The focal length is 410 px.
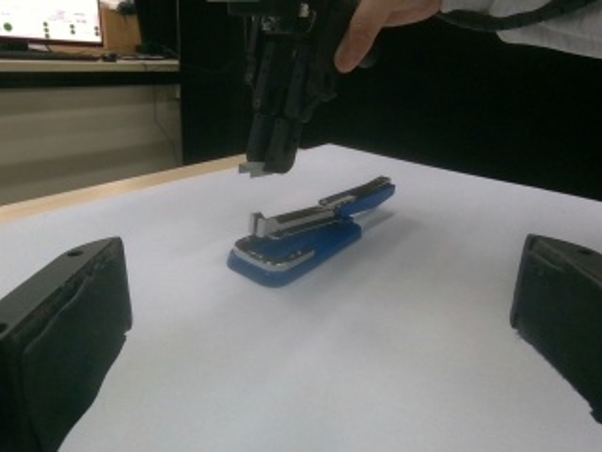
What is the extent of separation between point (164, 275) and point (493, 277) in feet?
0.870

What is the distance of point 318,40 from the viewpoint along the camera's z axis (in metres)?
0.267

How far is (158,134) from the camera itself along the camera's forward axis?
1757mm

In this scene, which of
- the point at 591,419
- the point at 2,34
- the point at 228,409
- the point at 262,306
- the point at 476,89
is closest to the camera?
the point at 228,409

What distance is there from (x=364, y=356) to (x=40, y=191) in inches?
62.38

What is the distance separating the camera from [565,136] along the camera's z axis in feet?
2.539

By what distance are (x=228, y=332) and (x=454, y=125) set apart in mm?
780

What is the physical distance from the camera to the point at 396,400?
213 millimetres

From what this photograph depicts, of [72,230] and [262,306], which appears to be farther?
[72,230]

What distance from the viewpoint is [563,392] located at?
0.231m

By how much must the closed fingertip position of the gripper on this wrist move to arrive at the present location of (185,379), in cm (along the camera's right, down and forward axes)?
(-6.4, 7.2, 9.5)

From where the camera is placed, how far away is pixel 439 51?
86.7cm

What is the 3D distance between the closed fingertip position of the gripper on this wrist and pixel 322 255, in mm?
224

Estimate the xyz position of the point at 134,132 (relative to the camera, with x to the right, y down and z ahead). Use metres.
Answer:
(-0.698, -0.389, 1.668)

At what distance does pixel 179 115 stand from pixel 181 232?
1555mm

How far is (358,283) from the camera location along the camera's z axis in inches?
12.50

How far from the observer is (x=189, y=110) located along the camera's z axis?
165.2 centimetres

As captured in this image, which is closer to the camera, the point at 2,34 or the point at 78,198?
the point at 78,198

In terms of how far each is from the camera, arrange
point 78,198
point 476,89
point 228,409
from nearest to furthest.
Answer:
1. point 228,409
2. point 78,198
3. point 476,89

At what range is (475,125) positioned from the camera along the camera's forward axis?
33.73 inches

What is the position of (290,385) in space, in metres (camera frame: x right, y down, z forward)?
(-0.006, 0.084, 0.215)

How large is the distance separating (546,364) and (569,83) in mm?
695

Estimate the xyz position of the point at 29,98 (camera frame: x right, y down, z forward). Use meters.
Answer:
(-0.930, -0.434, 1.336)

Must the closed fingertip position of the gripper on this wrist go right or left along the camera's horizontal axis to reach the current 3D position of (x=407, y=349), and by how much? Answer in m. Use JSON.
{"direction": "right", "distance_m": 0.061}

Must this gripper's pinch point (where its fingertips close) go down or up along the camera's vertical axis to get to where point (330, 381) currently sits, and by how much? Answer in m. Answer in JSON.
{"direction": "down", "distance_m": 0.076}

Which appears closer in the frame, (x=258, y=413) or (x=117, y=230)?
(x=258, y=413)

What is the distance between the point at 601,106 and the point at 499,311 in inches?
25.15
